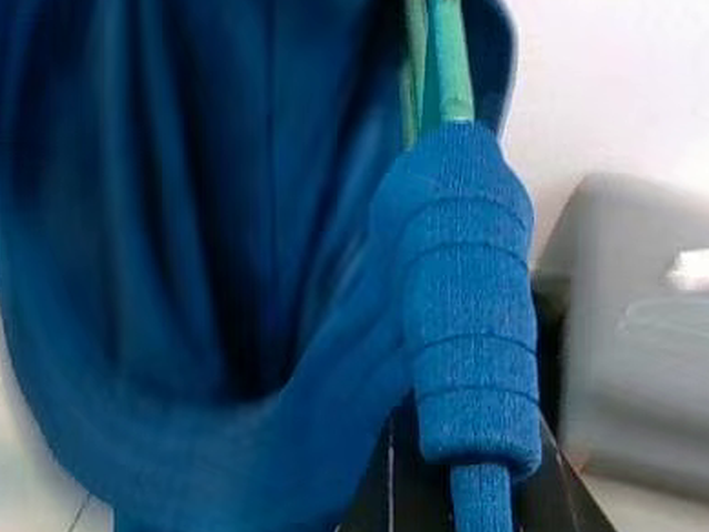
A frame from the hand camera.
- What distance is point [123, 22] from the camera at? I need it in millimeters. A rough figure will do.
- The distance between the camera and point [123, 22] comes out to 146 mm.
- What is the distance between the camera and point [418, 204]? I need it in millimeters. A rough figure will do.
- The estimated depth of point [418, 204] from the camera is 91 mm.
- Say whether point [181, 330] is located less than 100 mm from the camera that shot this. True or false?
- false
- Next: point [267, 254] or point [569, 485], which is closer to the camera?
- Of point [267, 254] and point [569, 485], the shallower in depth is point [569, 485].
